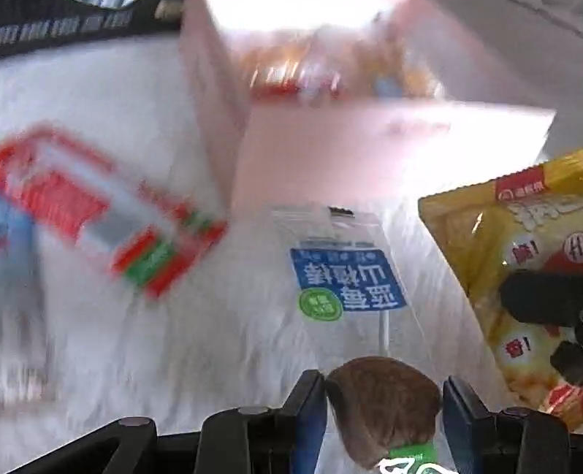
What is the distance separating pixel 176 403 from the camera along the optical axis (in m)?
0.203

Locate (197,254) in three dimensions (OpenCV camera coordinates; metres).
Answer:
(-0.045, 0.008, 0.259)

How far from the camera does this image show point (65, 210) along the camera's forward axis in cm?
25.6

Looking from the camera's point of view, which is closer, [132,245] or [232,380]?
[232,380]

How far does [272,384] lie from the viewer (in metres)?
0.217

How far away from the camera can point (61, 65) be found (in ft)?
1.184

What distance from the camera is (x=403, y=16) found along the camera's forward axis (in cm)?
44.2

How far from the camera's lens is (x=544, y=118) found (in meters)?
0.307

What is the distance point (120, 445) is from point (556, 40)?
1061 mm

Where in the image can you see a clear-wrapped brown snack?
(384,416)

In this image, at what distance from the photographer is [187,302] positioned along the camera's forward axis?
23.9cm

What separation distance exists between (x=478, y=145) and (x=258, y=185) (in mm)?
133

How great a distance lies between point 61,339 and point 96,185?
9.2 cm

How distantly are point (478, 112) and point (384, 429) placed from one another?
0.689ft

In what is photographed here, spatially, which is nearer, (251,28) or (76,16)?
(76,16)

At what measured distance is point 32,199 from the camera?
254mm

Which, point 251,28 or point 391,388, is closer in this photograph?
point 391,388

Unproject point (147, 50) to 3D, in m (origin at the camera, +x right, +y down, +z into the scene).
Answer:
(-0.113, -0.142, 0.394)
